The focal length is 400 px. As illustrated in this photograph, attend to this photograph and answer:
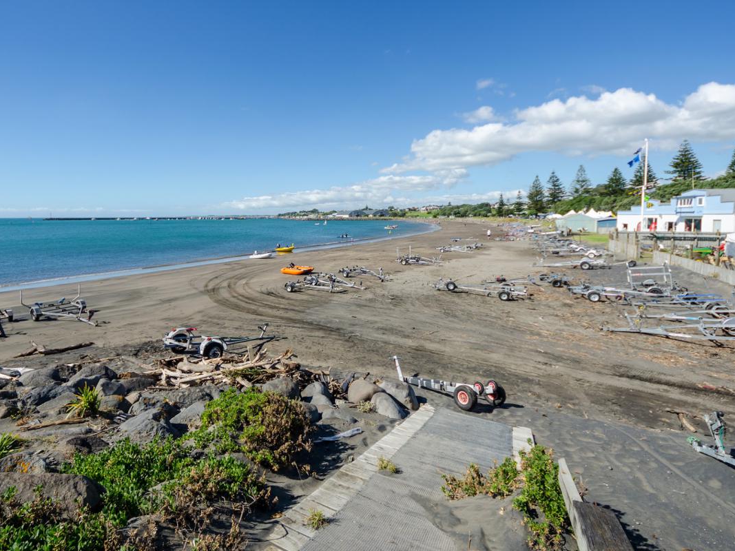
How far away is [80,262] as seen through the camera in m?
54.9

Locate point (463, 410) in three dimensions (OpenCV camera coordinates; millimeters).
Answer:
(2625, 3648, 10862)

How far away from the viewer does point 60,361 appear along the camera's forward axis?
53.6ft

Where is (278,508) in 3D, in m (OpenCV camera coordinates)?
(-1.34, 3.54, 6.18)

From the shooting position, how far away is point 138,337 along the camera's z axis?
19.6 m

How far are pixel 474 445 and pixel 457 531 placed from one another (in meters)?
3.00

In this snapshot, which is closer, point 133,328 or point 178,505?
point 178,505

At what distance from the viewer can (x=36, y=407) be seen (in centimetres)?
998

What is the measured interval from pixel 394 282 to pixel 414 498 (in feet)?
84.7

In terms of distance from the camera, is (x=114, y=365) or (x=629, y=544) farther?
(x=114, y=365)

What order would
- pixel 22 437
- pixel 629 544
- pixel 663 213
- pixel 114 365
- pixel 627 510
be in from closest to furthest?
1. pixel 629 544
2. pixel 627 510
3. pixel 22 437
4. pixel 114 365
5. pixel 663 213

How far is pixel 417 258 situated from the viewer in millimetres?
44373

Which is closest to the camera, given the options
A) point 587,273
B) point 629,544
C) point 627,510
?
point 629,544

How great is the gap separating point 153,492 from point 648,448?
31.8 ft

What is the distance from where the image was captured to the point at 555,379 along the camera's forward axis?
1331 cm

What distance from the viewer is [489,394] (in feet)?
35.3

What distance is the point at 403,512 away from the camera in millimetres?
6170

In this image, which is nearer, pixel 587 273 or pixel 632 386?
pixel 632 386

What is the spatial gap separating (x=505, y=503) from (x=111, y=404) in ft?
29.5

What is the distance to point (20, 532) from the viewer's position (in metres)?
4.28

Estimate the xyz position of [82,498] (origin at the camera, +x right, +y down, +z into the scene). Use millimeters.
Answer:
(-3512, 2764, 5118)

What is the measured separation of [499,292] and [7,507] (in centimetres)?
2449

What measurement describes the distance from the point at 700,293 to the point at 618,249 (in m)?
19.5
